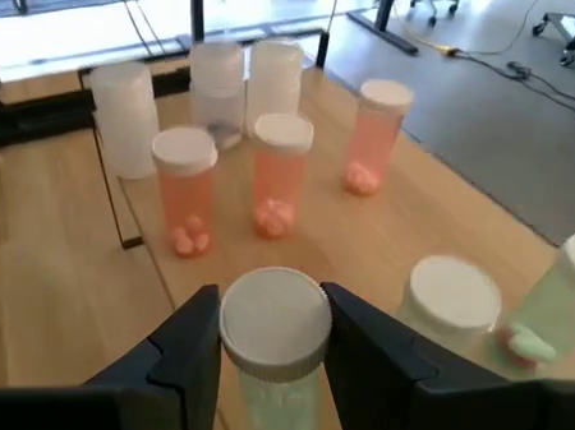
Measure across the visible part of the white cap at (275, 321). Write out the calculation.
Actual size ~ 2.6 cm
Endpoints: (275, 267), (275, 380)
Size in pixels = 380 - 267 = 113 px
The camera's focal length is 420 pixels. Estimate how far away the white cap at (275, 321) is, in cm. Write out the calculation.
Depth = focal length * actual size / size in pixels = 420 * 2.6 / 113 = 9.7 cm
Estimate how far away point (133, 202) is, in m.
0.239
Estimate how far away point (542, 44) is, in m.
2.812
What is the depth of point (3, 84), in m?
0.629
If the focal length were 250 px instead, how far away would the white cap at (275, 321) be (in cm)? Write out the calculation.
Depth = focal length * actual size / size in pixels = 250 * 2.6 / 113 = 5.8 cm
